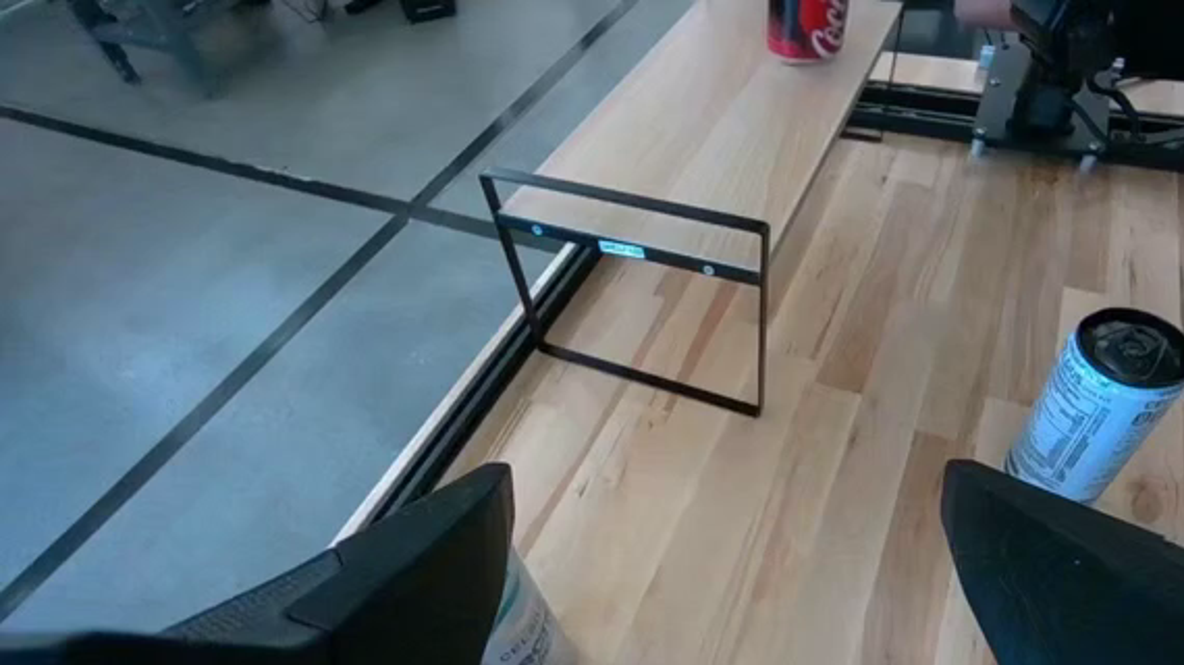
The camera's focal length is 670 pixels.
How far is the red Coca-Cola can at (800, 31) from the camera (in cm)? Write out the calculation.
Physical size ~ 6.1 cm
Opposite edges: (769, 31), (844, 31)
Size in the image = 844 - 769 = 75 px
Distance from the camera = focal length * physical size / size in the image = 670 * 6.1 / 75 = 54.5 cm
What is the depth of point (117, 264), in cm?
211.8
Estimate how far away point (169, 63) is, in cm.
303.2
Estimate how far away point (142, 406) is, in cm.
172.2
